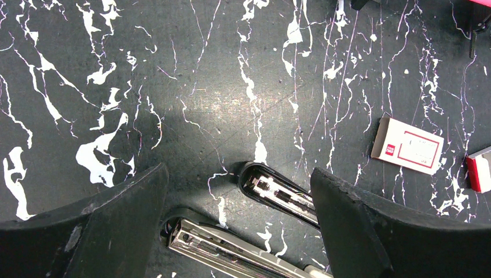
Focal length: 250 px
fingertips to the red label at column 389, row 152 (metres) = 0.16
